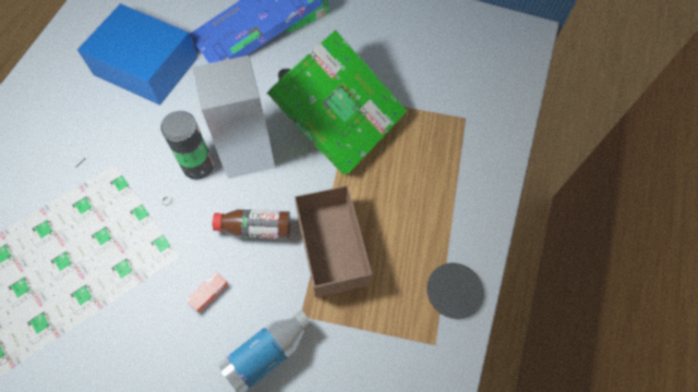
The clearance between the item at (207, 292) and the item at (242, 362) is 85 millimetres.
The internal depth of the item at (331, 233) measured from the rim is 54 millimetres.
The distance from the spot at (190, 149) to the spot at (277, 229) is 178 millimetres.
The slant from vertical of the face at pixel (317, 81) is 62°.
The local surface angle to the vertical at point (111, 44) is 90°.
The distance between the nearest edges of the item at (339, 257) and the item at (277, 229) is 10 millimetres.
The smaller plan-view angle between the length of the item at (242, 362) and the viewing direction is 48°.
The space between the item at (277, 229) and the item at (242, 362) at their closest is 115 millimetres.
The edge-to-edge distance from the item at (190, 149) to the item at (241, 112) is 17 millimetres.
